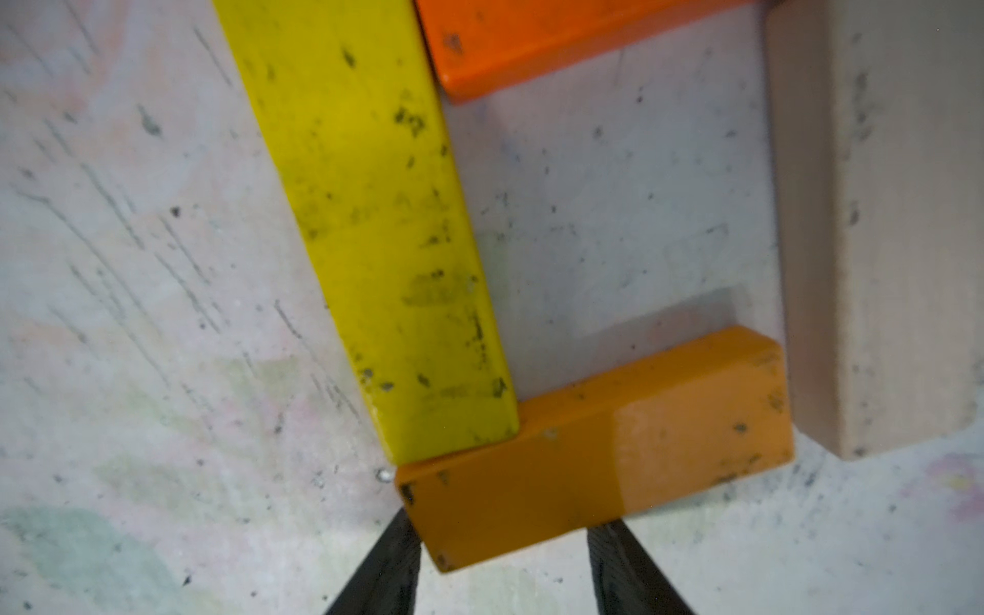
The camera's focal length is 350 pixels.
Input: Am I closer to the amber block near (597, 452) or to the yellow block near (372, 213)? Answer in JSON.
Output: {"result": "amber block"}
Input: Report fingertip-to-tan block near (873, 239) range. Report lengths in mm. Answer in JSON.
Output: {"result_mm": 100}
